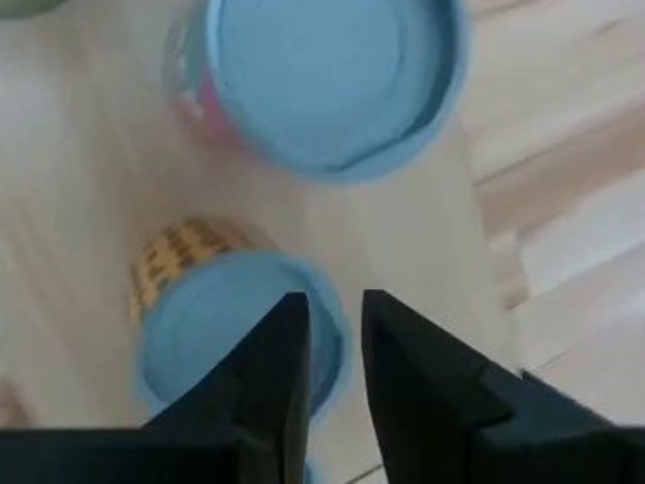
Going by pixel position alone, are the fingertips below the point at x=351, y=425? No.
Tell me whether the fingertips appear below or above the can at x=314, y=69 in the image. In the image, the fingertips are below the can at x=314, y=69.
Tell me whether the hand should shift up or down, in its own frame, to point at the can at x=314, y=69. Shift up.
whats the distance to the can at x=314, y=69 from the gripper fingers Close to 5.8 cm.
